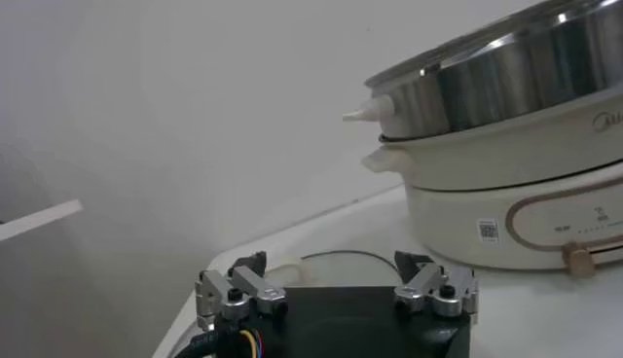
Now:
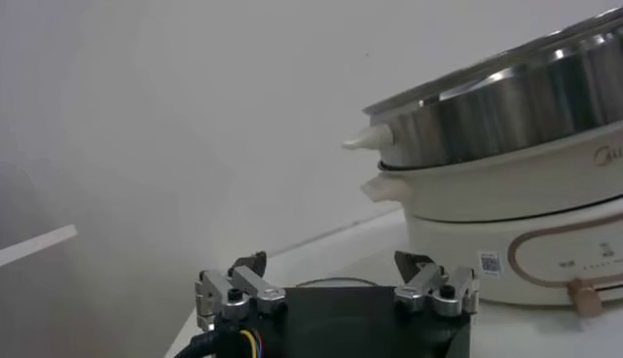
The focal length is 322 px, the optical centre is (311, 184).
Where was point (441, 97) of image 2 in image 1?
[442, 66]
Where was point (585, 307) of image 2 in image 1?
[578, 270]
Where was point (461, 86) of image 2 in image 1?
[462, 53]
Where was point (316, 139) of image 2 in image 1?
[317, 116]
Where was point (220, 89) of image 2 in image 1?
[219, 66]
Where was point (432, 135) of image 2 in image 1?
[433, 104]
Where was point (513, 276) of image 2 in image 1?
[510, 242]
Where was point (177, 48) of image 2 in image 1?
[174, 24]
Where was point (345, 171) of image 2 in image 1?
[345, 148]
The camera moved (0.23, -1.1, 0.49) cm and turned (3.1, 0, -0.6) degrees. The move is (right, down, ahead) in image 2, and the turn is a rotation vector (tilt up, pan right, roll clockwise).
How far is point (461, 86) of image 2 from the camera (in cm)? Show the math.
Same point in image 1: (462, 53)
Lens distortion: small
Without the rotation = (462, 53) rotated by (-3.1, 0, 0.6) degrees = (460, 74)
Shift in y = 74 - 86 = -12 px
Pixels from centre = 74 - 184 = -110 px
Depth = (focal length × move down - pixels from centre × move ahead) / shift = (322 × (-1.1) - (-110) × 0.49) / (-12) = (-354.2 - (-53.9)) / (-12) = -300.3 / (-12) = 25.0 cm
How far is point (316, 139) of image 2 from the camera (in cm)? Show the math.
Same point in image 1: (317, 116)
Lens distortion: small
Without the rotation = (317, 116) rotated by (-3.1, 0, 0.6) degrees = (318, 134)
Shift in y = 134 - 139 = -5 px, too small to triangulate
Depth by eye ≈ 66.1 cm
